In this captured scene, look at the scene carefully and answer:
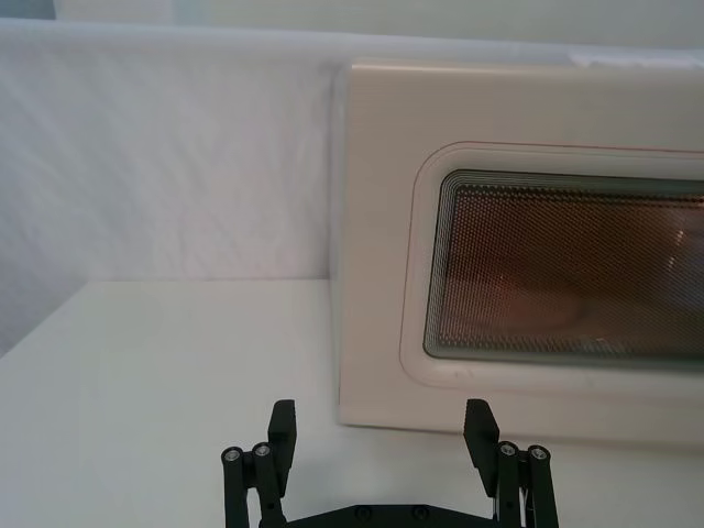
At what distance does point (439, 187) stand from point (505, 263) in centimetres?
6.9

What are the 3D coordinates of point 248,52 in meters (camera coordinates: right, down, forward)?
(-0.115, -0.227, 0.463)

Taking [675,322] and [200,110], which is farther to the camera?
[200,110]

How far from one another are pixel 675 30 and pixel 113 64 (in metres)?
0.721

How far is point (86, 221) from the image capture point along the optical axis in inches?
20.50

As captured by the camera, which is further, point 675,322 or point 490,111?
point 675,322

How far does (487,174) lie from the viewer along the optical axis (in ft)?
0.816

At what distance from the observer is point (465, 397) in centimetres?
31.2

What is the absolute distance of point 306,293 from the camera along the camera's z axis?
0.544 metres

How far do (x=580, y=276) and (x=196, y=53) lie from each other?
429 mm

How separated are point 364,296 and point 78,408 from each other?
0.255 meters

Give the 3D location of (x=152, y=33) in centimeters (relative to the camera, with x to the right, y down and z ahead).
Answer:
(-21.2, -24.0, 44.9)

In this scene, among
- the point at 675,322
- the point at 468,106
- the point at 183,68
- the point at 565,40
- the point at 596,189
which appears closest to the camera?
the point at 468,106

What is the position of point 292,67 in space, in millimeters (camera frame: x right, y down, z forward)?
(-70, -214, 473)

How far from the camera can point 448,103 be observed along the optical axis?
0.749ft

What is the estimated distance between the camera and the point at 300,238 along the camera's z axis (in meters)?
0.558

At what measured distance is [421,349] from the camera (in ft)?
0.966

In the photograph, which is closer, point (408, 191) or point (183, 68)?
point (408, 191)

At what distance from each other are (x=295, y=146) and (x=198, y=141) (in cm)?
11.0

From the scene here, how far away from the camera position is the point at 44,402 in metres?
0.348

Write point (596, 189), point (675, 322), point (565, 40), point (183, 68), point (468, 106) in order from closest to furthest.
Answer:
point (468, 106) → point (596, 189) → point (675, 322) → point (183, 68) → point (565, 40)

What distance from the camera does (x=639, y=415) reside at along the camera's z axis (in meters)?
0.332

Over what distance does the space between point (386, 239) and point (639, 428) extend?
0.258m
